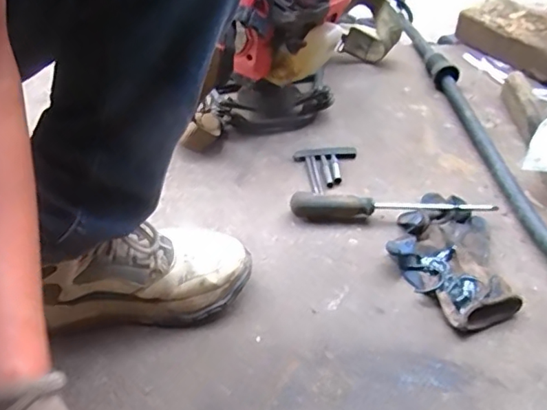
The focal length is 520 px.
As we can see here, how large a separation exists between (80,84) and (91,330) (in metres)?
0.283

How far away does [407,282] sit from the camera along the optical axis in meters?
0.607

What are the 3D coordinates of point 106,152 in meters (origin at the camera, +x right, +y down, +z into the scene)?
(-0.136, -0.043, 0.417)

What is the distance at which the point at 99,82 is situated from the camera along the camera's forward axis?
39.8 cm

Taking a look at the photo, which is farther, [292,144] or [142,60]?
[292,144]

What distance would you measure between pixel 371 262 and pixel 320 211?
3.90 inches

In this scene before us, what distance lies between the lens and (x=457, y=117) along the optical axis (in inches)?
32.74

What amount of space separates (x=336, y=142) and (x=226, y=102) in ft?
0.609

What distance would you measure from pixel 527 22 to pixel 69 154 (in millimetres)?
840

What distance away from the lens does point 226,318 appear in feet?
1.896

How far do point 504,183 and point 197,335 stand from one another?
0.449 m

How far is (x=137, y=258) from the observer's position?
527 mm

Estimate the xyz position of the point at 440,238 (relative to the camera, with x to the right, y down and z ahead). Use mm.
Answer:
(201, 40, 642)

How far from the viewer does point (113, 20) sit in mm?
373

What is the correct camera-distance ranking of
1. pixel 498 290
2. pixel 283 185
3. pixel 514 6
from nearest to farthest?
pixel 498 290 → pixel 283 185 → pixel 514 6

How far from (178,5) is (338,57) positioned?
2.161ft

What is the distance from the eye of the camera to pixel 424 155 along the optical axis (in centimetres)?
77.6

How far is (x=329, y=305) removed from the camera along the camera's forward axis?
585mm

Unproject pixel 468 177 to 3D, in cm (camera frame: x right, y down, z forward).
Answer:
(27.2, -3.8, 74.4)

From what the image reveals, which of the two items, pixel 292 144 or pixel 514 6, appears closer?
pixel 292 144

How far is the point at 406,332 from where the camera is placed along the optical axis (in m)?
0.560

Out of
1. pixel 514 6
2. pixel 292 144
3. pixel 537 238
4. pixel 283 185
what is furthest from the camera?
pixel 514 6

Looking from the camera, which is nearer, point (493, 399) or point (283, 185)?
point (493, 399)
